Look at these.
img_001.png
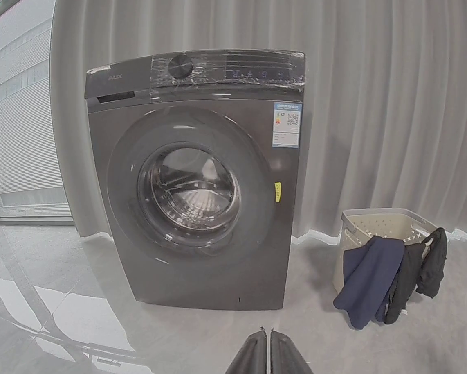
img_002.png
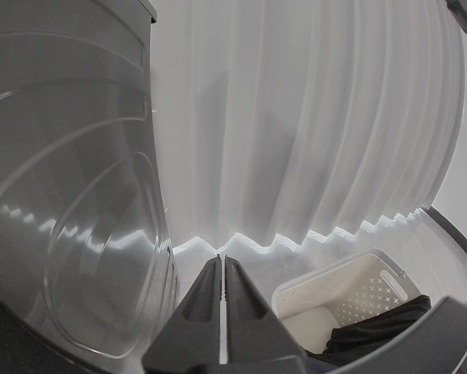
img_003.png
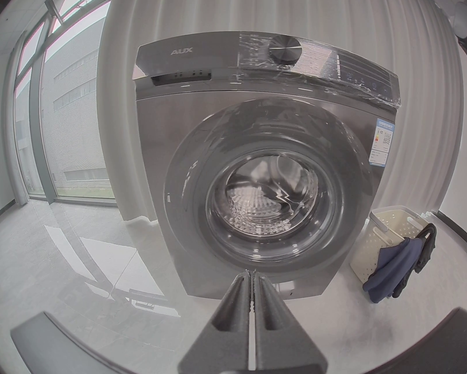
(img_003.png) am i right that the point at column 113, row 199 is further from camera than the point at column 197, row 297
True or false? true
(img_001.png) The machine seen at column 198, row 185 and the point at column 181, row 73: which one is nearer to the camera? the point at column 181, row 73
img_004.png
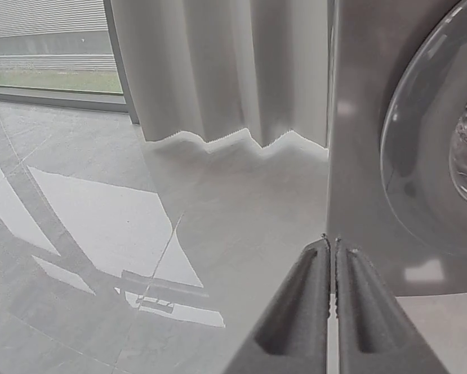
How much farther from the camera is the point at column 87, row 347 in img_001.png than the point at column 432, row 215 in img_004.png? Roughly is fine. 19 cm
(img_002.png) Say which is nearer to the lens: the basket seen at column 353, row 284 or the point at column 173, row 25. the point at column 173, row 25
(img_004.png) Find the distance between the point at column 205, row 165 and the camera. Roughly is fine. approximately 103 cm
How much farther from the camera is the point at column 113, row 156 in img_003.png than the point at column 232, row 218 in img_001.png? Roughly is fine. 23 cm
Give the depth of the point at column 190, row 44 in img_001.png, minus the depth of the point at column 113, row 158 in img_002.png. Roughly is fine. 77 cm
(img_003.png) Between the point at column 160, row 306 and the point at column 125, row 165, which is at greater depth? the point at column 125, row 165
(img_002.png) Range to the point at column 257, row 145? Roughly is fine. approximately 58 cm
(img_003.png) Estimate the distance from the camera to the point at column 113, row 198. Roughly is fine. approximately 129 cm
